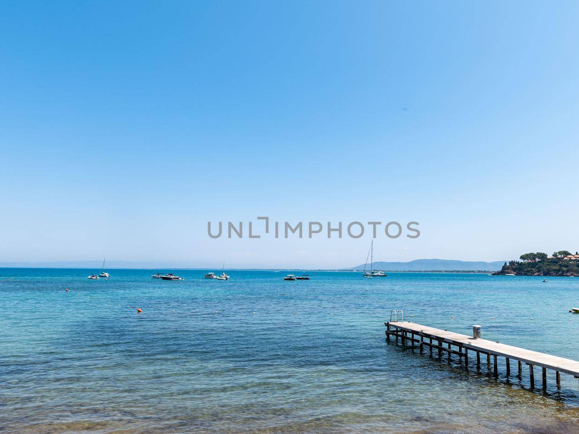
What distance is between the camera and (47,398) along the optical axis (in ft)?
54.4

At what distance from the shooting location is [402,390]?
17.6 m

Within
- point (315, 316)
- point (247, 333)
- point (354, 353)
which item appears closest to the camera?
point (354, 353)

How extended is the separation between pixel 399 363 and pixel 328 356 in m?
4.14

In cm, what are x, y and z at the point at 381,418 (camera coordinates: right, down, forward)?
(321, 701, 1403)

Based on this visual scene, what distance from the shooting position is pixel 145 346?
27539mm

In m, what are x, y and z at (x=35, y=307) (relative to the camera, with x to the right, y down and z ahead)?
(-30.82, 11.17, 52.13)

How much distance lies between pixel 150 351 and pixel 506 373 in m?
20.4

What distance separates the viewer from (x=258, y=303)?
197 feet

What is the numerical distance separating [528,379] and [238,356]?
15383 mm

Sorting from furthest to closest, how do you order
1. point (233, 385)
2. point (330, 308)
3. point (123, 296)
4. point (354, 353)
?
point (123, 296)
point (330, 308)
point (354, 353)
point (233, 385)

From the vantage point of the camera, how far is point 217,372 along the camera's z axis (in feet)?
67.5

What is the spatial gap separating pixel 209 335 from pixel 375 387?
17.0 metres

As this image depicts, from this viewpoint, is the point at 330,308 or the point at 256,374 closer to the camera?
the point at 256,374

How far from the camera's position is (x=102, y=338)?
30.4 metres

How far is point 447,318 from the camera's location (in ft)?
142

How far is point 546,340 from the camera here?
2895cm

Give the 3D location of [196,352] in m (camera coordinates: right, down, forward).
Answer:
(-5.61, 8.30, 25.36)

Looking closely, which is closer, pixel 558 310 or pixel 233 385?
pixel 233 385

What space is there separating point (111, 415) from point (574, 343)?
2967cm

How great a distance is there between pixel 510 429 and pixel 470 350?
16.0 metres

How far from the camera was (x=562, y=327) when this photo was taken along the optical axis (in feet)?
118

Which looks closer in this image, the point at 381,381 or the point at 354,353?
the point at 381,381
